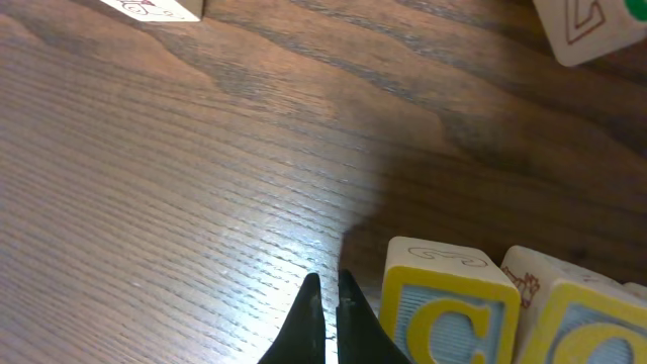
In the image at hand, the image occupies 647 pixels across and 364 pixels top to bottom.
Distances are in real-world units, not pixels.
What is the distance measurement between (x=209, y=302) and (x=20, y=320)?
9.8 centimetres

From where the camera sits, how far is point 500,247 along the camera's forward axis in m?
0.10

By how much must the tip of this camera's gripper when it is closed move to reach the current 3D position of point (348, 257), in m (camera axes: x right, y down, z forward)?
(0.010, -0.009, 0.016)

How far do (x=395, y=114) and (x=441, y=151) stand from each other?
0.060ft

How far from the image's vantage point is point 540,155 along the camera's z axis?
3.75 inches

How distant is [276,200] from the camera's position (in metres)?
0.12

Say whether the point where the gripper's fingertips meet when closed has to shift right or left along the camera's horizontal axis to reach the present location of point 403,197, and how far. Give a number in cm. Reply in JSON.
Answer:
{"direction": "right", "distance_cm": 2.7}

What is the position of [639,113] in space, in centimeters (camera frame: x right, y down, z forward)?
(8.7, -1.8, 8.9)

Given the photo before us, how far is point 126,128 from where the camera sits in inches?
5.07

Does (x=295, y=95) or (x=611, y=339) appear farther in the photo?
(x=295, y=95)

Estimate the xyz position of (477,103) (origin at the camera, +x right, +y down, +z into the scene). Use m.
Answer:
(0.048, -0.023, 0.099)

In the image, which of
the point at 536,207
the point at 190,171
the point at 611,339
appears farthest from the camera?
the point at 190,171

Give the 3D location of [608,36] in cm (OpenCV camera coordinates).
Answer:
(6.3, -3.2, 7.2)

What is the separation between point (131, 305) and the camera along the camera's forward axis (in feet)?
0.43

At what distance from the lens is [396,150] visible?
0.10 meters

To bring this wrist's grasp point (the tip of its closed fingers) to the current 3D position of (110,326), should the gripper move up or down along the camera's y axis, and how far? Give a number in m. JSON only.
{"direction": "down", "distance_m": 0.026}

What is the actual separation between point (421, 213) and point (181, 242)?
89mm

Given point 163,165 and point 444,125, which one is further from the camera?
point 163,165

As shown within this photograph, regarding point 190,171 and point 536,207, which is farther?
point 190,171

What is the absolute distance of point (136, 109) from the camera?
0.13 metres

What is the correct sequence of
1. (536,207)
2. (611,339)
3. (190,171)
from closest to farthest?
(611,339) < (536,207) < (190,171)

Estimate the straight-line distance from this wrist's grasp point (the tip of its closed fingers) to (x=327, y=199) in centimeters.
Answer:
3.3

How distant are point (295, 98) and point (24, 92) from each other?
12.3cm

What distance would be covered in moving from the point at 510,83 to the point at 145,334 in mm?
160

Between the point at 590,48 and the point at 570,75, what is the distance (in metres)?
0.01

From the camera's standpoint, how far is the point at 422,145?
103 mm

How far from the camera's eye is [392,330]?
0.251 feet
